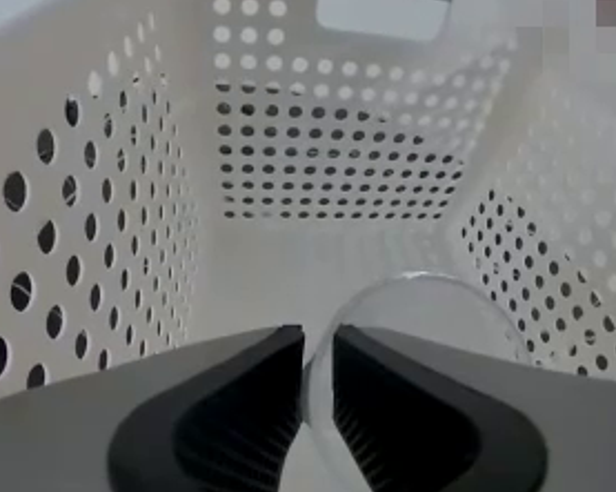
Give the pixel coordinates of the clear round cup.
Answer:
[430,308]

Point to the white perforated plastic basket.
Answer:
[83, 237]

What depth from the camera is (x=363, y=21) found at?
0.340 metres

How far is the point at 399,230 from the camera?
0.975ft

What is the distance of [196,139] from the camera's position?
0.700ft

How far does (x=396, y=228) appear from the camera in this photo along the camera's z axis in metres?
0.296
